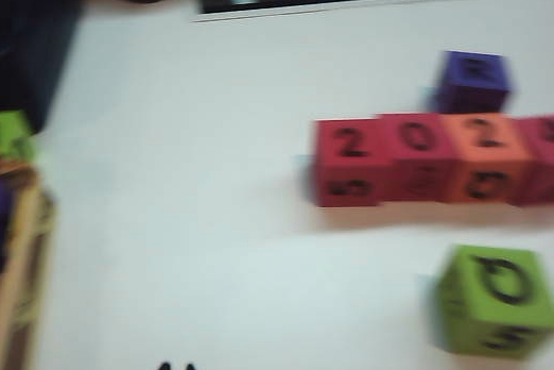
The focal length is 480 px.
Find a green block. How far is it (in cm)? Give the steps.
Location: (494, 297)
Endpoints: (491, 355), (499, 249)
Size in the image = sqrt((499 - 491)^2 + (355 - 249)^2) = 106 px
True size: about 6.7 cm
Distance from the camera = focal length * true size / size in the image = 480 * 6.7 / 106 = 30.3 cm
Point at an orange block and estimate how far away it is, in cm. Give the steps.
Location: (496, 161)
Endpoints: (486, 114), (489, 201)
Size in the image = sqrt((489 - 486)^2 + (201 - 114)^2) = 87 px
True size: about 6.9 cm
Distance from the camera = focal length * true size / size in the image = 480 * 6.9 / 87 = 38.1 cm
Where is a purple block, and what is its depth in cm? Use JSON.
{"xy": [474, 81], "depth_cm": 41.3}
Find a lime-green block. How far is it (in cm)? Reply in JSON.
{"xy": [7, 129], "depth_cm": 39.4}
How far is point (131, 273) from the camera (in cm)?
35.9
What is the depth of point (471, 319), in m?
0.28
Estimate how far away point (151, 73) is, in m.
0.52
